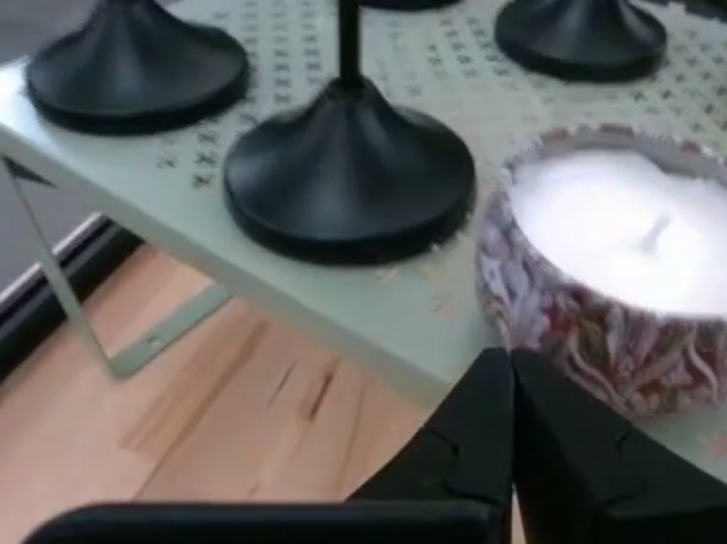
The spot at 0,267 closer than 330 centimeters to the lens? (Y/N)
Y

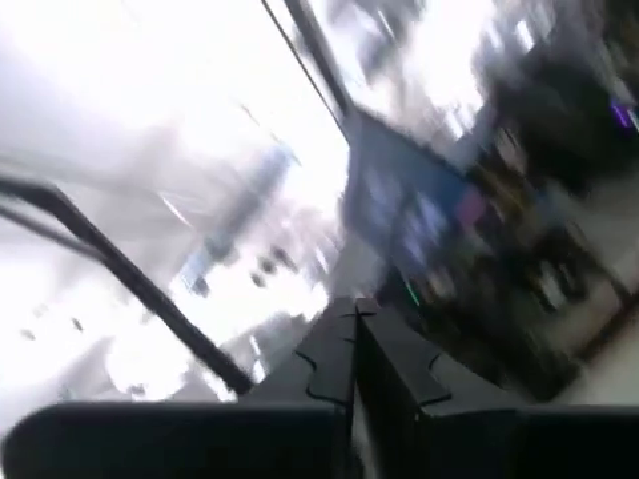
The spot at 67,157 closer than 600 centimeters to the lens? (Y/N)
Y

